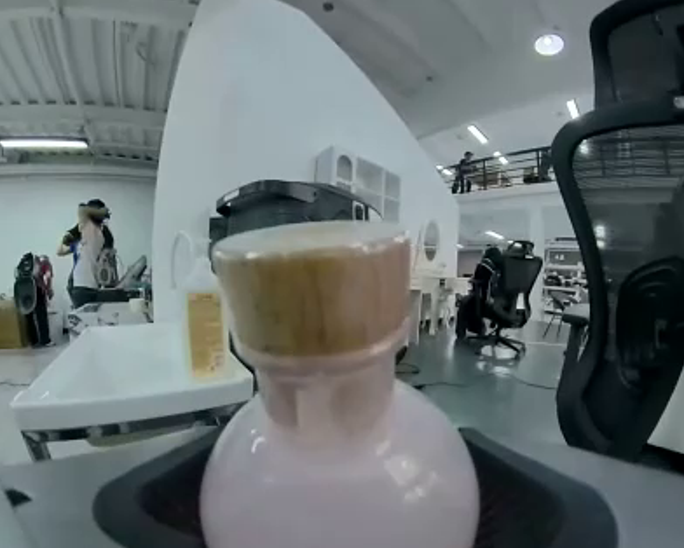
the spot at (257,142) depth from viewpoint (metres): 1.99
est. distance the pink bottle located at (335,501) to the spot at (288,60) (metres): 3.01
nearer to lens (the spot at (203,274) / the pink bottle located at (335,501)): pink bottle located at (335,501)
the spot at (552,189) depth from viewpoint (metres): 4.23
